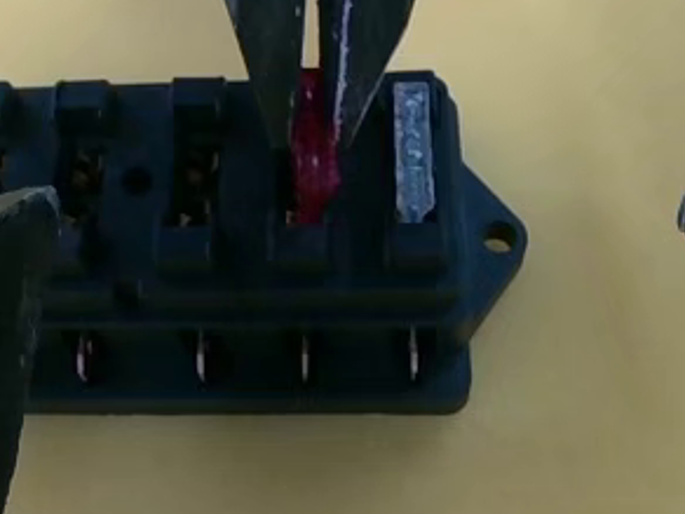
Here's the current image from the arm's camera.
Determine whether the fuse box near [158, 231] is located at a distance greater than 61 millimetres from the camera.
Yes.
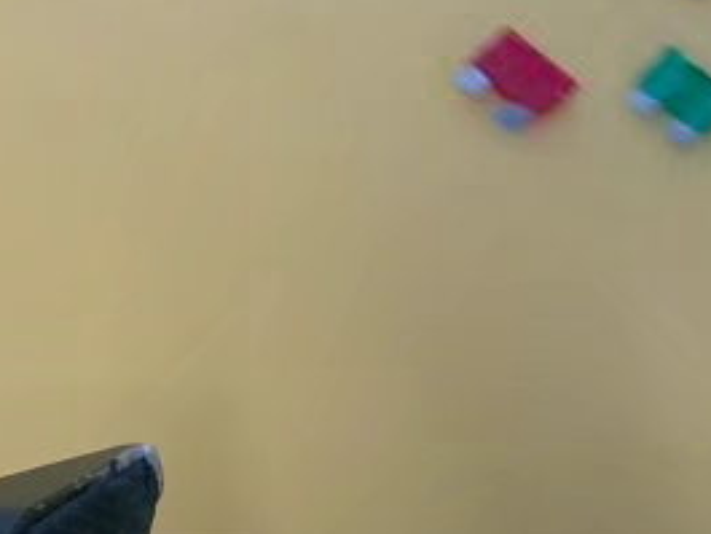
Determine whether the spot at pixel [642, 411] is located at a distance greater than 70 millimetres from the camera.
Yes.
